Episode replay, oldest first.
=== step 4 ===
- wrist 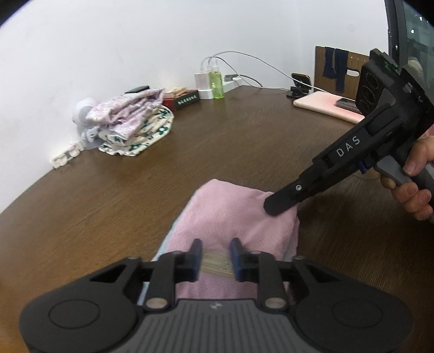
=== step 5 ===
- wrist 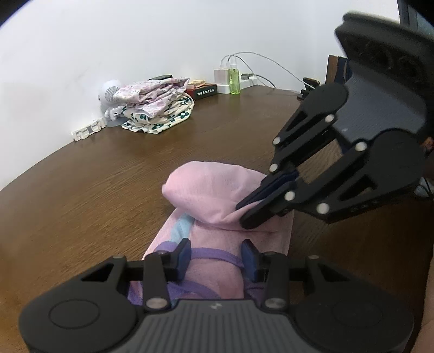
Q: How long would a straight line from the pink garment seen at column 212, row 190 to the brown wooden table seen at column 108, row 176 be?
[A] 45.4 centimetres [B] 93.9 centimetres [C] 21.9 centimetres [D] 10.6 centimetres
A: C
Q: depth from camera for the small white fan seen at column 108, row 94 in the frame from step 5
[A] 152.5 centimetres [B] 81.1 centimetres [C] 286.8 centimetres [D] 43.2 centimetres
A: D
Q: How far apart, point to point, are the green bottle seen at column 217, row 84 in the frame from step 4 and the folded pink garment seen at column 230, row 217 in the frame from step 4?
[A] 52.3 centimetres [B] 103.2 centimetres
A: A
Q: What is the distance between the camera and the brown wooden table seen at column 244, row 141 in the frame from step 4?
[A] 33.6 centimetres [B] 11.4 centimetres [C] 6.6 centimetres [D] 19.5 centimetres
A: A
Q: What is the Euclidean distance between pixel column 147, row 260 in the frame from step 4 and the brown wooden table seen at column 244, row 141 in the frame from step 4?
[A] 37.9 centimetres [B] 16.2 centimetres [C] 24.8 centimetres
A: C
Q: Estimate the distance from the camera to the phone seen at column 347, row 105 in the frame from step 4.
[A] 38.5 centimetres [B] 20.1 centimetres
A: A
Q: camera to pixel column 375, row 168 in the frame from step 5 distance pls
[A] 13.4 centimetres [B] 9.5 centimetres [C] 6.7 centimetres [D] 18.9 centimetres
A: B
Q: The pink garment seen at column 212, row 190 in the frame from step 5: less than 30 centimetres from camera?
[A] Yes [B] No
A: A
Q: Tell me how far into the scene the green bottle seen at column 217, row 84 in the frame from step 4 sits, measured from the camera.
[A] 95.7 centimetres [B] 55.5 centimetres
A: B
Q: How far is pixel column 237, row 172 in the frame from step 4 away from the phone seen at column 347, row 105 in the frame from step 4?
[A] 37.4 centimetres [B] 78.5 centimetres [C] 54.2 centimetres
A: A
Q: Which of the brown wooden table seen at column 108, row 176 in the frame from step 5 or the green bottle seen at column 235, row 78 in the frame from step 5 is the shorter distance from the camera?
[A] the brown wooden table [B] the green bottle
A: A
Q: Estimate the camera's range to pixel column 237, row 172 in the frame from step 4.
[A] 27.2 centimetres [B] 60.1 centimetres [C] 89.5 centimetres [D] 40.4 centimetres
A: A
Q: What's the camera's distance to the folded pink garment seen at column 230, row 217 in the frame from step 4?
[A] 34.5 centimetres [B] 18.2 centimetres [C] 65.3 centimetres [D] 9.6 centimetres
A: B
